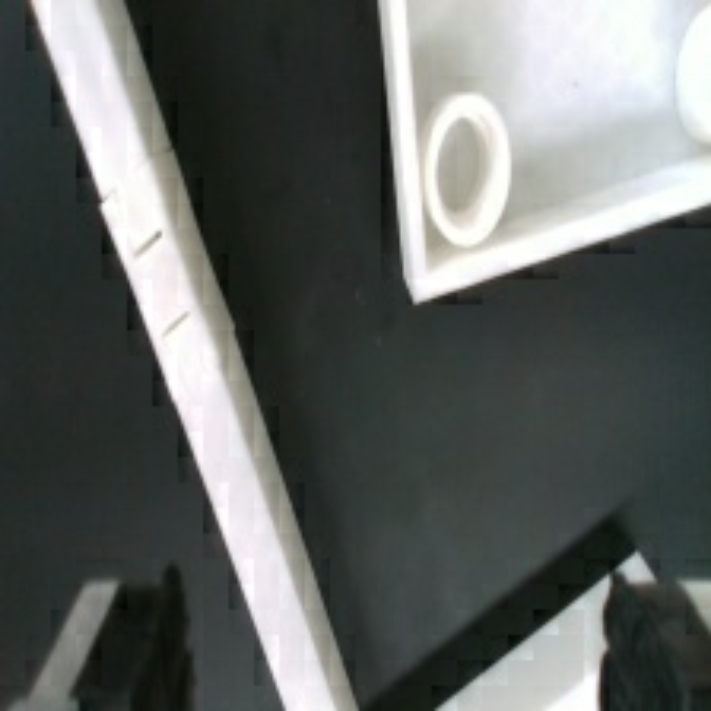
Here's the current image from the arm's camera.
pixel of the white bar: <192, 350>
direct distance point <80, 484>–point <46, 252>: 6.2cm
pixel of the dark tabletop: <445, 477>
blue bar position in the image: can't see any blue bar
